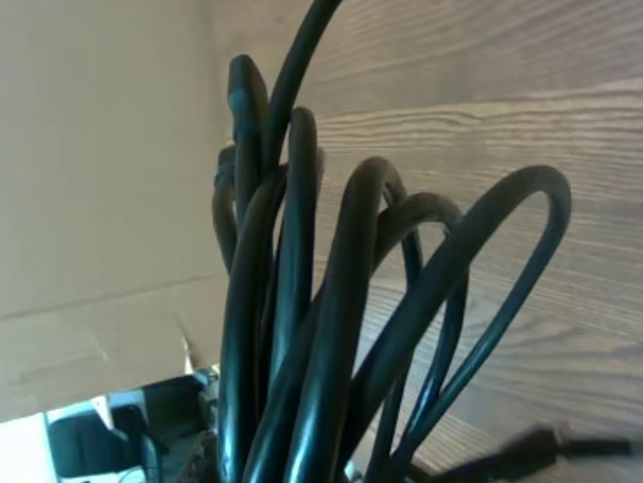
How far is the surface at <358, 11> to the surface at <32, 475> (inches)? about 166.5 inches
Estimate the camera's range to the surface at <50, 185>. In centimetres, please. about 76.6 centimetres
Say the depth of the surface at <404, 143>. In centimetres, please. about 53.2 centimetres
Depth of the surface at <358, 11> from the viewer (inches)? about 21.8 inches
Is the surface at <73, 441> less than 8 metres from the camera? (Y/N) Y
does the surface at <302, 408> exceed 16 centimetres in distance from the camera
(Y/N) N
